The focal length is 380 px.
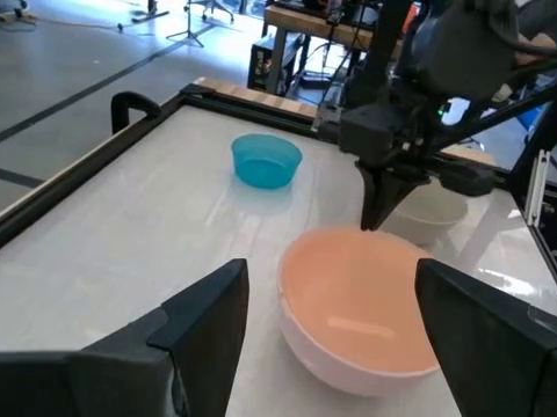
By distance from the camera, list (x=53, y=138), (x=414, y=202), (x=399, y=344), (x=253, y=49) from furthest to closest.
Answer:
1. (x=253, y=49)
2. (x=53, y=138)
3. (x=414, y=202)
4. (x=399, y=344)

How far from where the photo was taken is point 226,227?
53.5 cm

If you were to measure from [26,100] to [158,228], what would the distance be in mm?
2550

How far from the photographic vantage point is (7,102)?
94.77 inches

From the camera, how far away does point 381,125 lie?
12.87 inches

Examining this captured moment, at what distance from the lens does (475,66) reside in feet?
0.964

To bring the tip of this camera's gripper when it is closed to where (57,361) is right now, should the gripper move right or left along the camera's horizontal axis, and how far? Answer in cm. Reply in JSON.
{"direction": "left", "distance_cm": 3.7}

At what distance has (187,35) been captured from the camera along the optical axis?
4.230 m

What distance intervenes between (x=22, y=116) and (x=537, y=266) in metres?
2.665

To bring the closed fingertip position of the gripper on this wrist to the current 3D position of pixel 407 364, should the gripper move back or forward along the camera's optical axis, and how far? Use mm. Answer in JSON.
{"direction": "forward", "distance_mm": 228}

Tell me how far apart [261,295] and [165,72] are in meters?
3.272

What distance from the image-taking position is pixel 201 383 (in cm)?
7.1

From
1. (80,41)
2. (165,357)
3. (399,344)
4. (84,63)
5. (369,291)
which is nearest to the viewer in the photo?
(165,357)

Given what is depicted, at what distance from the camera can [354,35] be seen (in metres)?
1.821

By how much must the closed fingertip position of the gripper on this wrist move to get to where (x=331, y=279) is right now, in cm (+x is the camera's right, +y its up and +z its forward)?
(4.2, -5.8, 30.1)

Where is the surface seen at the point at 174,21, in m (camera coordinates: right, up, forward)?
(-1.245, 2.258, 4.595)

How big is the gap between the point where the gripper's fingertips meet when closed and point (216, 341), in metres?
0.043

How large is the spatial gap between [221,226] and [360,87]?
402mm

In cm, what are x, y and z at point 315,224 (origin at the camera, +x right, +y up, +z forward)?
(5.7, -2.4, 57.8)

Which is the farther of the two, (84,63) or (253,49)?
(84,63)

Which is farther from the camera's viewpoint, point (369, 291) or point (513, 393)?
point (369, 291)

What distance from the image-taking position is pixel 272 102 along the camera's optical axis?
88.9cm

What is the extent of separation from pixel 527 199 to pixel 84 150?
6.990 ft

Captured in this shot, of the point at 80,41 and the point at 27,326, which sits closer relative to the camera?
the point at 27,326

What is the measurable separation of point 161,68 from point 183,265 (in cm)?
330.4

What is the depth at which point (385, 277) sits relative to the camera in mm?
407

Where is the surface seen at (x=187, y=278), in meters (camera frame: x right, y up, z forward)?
(-0.107, -0.083, 0.448)
